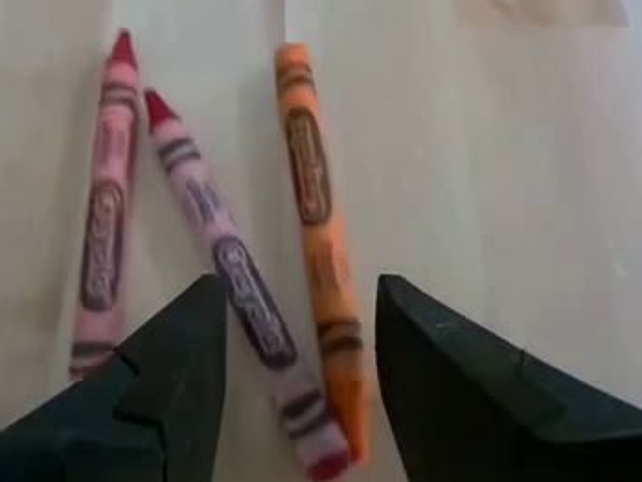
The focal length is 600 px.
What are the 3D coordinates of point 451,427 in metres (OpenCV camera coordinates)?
(0.016, 0.024, 0.079)

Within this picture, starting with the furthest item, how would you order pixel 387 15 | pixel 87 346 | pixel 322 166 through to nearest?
pixel 387 15, pixel 322 166, pixel 87 346

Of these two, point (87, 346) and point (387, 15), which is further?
point (387, 15)

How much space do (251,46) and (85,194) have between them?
0.180 feet

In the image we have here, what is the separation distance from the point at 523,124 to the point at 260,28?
0.222 feet

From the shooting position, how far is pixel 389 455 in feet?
0.373

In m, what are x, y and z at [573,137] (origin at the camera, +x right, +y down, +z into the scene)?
(0.057, -0.024, 0.142)

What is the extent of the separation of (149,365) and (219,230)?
55mm

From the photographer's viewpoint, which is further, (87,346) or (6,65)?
(6,65)

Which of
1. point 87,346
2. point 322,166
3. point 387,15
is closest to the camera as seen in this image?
point 87,346

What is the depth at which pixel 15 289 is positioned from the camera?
0.120 meters

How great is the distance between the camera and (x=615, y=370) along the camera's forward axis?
0.403ft

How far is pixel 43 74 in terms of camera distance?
0.140 metres

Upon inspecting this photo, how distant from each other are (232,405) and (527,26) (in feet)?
0.382

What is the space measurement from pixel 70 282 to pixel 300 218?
1.97 inches

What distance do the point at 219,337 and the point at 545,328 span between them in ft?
0.227

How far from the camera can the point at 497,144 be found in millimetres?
140

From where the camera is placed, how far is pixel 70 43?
0.471ft

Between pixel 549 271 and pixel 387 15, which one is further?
pixel 387 15

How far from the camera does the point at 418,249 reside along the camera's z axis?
12.9 centimetres

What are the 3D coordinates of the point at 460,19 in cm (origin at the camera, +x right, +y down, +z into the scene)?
(3.5, -5.7, 15.4)

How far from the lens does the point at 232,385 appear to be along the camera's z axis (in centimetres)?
11.6

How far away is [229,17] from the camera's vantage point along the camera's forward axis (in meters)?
0.150
